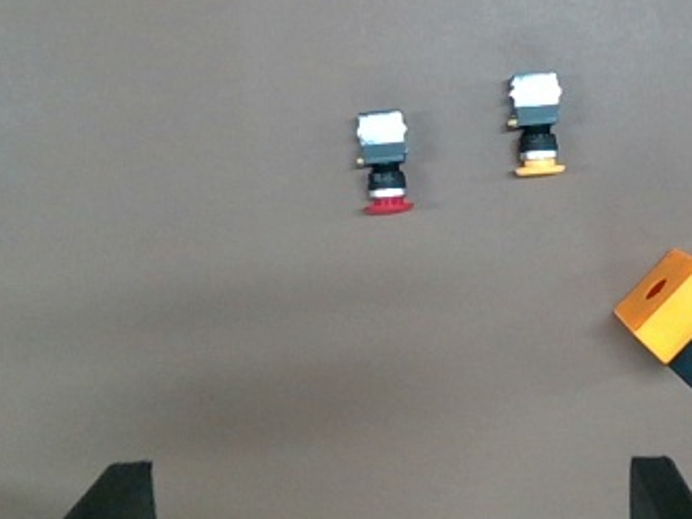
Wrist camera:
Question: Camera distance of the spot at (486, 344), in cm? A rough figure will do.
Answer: 66 cm

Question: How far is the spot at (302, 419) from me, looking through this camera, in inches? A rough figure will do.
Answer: 27 in

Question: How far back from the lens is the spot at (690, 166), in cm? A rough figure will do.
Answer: 61 cm

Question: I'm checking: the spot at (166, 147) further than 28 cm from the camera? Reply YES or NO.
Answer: YES

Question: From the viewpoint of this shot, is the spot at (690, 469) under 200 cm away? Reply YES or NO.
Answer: YES

